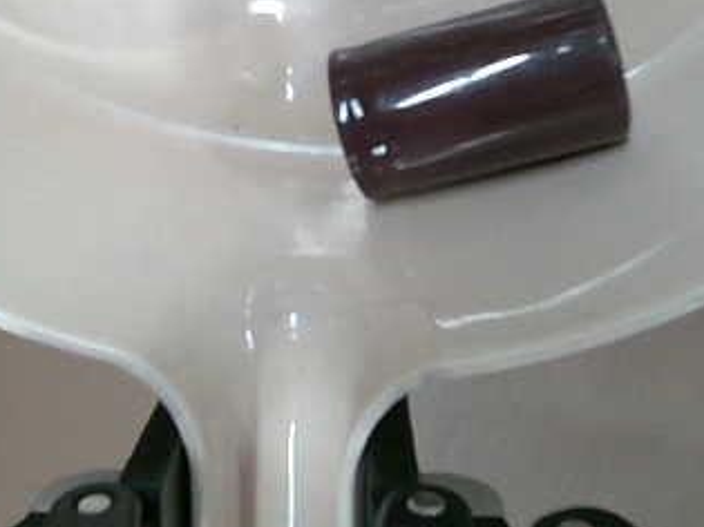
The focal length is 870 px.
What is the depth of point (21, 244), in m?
0.152
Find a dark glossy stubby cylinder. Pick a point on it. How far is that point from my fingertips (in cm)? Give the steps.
Where the fingertips would meet: at (281, 470), depth ≈ 16.4 cm
Dark glossy stubby cylinder: at (465, 99), depth ≈ 16.6 cm
Forward = object depth − fingertip depth = 16.6 − 16.4 = 0.2 cm
Right of the fingertips ≈ 3.5 cm
Down from the fingertips ≈ -7.1 cm
Total distance = √(forward² + right² + down²) = √(0.2² + 3.5² + (-7.1)²) = 7.9 cm
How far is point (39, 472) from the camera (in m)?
0.327
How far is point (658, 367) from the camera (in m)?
0.265
